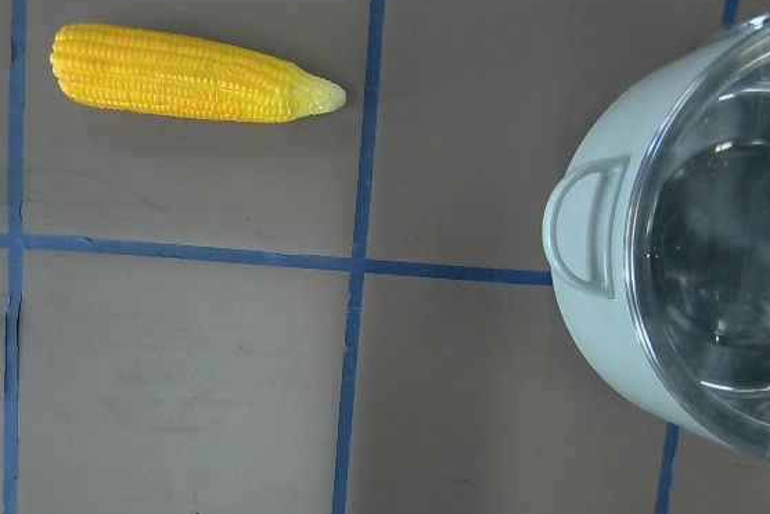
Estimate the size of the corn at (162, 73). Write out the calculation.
Real size ~ 18.3 cm
Edges: (50, 58), (345, 99)
Apparent size = sqrt((345 - 50)**2 + (99 - 58)**2) = 298 px
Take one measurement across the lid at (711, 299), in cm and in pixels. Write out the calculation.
Real size ~ 18.5 cm
Edges: (711, 65), (711, 431)
Apparent size = 431 - 65 = 366 px
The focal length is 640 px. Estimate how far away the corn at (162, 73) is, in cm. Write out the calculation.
Depth = focal length * real size / apparent size = 640 * 18.3 / 298 = 39.3 cm
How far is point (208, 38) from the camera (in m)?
0.436
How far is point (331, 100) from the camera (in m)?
0.415
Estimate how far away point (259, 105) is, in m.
0.403
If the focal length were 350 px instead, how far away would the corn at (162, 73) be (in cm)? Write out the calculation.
Depth = focal length * real size / apparent size = 350 * 18.3 / 298 = 21.5 cm
